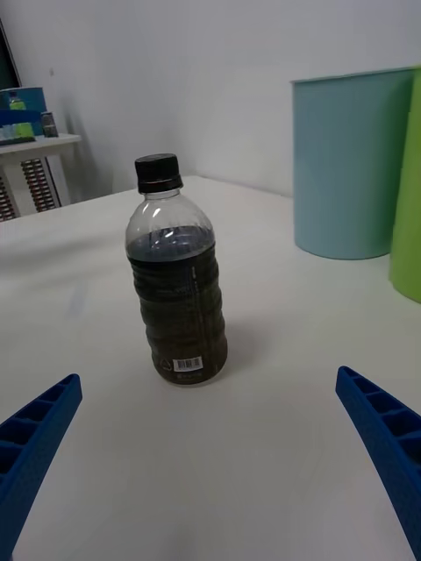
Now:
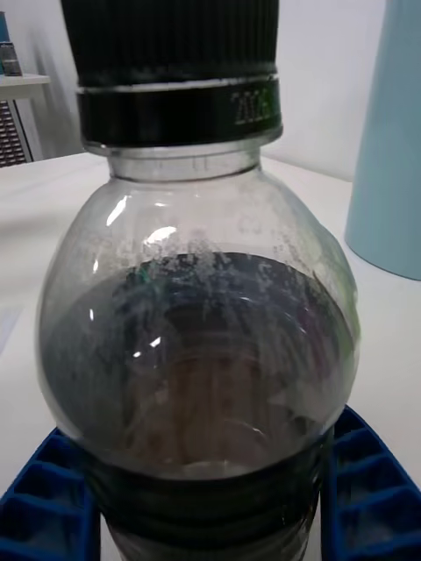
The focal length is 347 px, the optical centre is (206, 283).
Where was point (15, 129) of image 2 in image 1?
[45, 178]
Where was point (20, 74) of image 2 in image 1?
[57, 135]
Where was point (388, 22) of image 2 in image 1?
[292, 111]
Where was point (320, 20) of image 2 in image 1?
[276, 95]
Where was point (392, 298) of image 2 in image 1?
[312, 268]
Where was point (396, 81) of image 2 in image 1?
[299, 142]
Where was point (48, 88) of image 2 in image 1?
[77, 144]
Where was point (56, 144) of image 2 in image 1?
[82, 189]
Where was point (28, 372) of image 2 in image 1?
[98, 313]
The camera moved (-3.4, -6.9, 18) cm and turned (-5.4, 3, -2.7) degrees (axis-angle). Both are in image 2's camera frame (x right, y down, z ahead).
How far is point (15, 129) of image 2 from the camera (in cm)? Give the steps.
In image 1: (45, 178)
Lens distortion: small
With the camera's turn undone = (45, 178) rotated by (5.4, -3, 2.7) degrees = (22, 129)
Parallax in x = 22 - 15 = 7 px, too small to triangulate
Estimated depth ≈ 257.7 cm
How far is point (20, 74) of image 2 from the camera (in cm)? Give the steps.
In image 1: (57, 135)
Lens distortion: too large to triangulate
Estimated depth ≈ 127.3 cm
